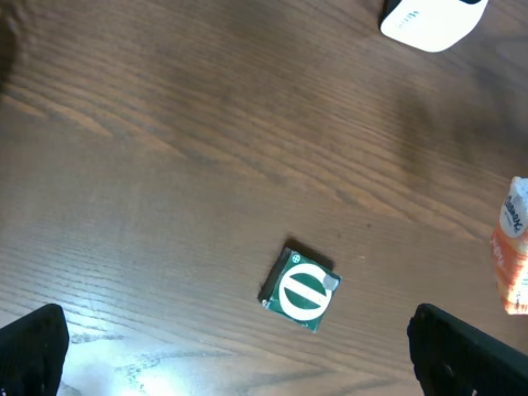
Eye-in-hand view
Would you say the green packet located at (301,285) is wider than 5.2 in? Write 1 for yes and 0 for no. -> 0
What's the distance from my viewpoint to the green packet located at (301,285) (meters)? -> The camera is 0.354 m from the green packet located at (301,285).
